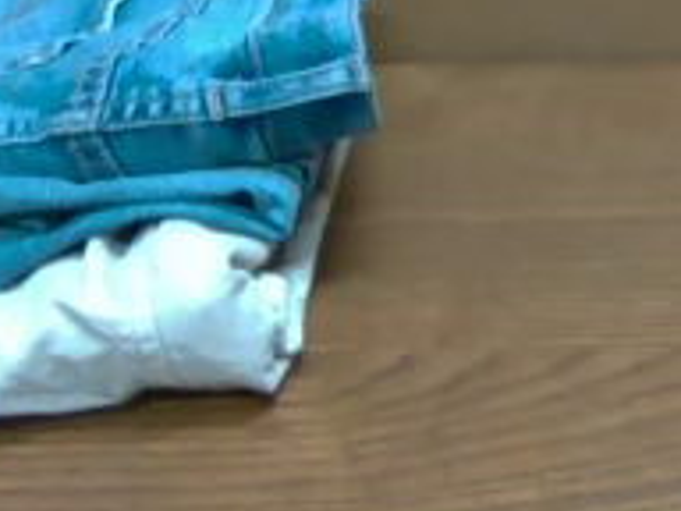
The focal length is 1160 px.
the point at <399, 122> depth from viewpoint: 565 mm.
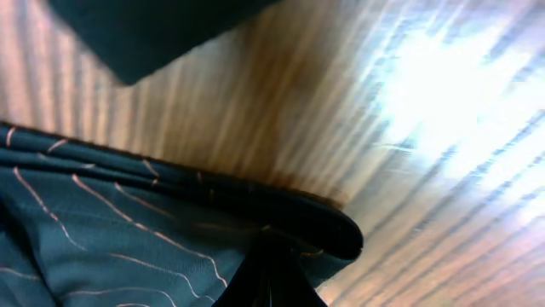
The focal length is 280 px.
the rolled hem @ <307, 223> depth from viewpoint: 86 mm.
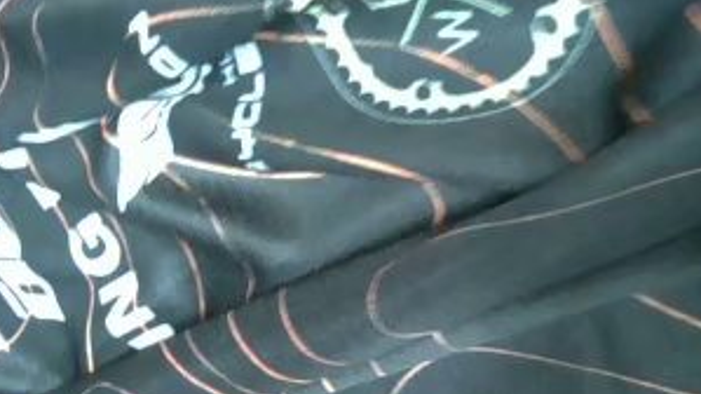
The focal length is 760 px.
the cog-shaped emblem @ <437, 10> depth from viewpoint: 111 mm.
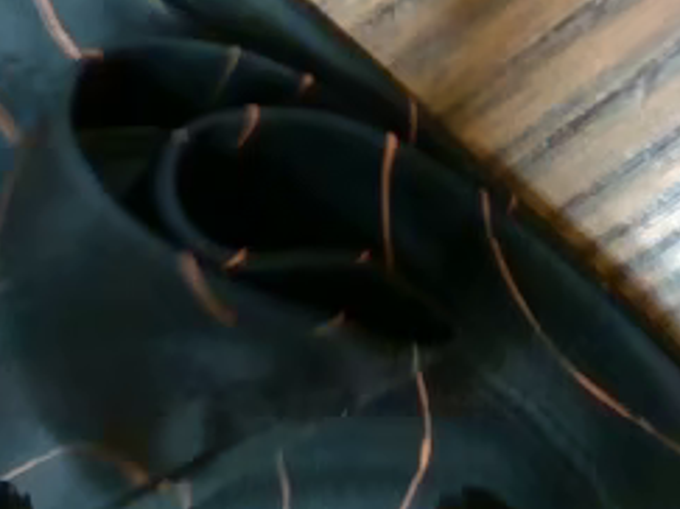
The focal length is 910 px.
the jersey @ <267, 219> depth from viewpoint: 106 mm.
